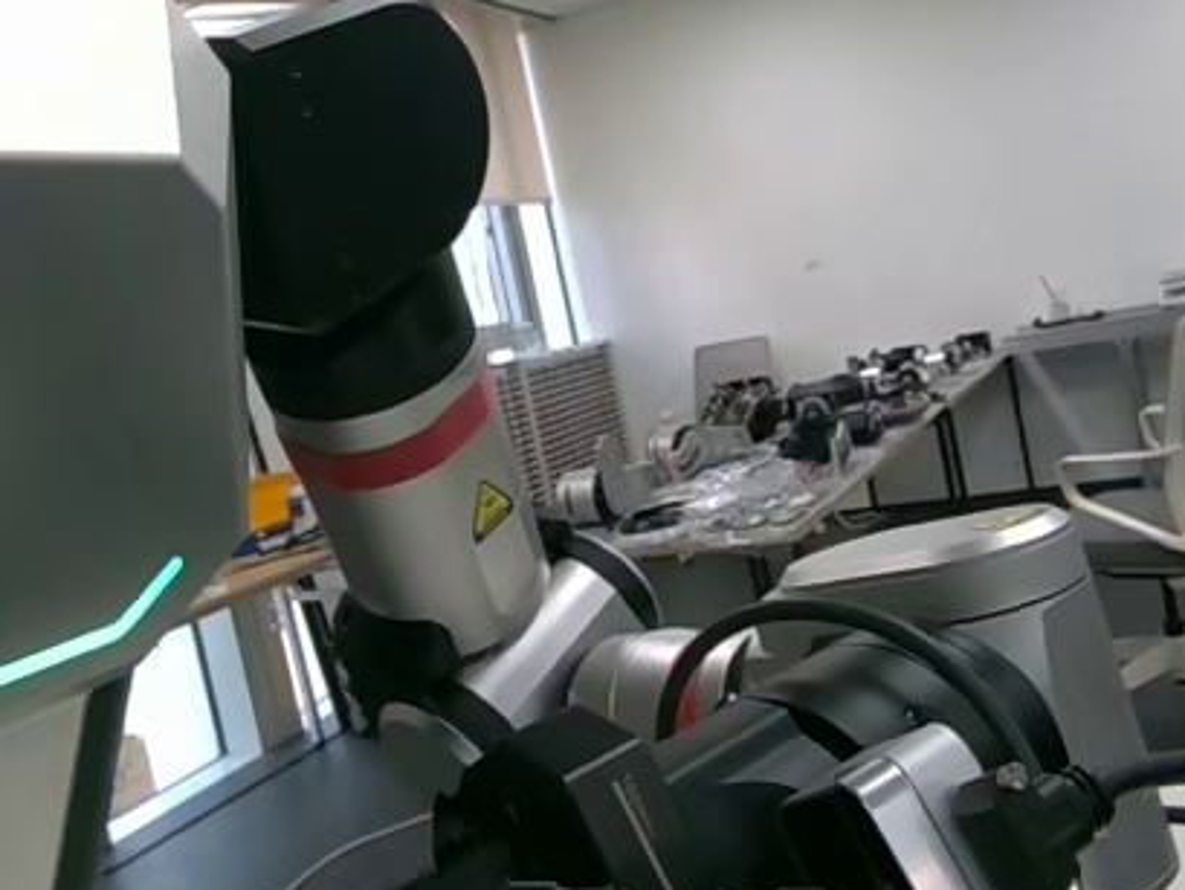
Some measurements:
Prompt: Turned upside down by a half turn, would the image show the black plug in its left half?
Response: yes

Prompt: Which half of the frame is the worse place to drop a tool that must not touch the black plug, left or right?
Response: right

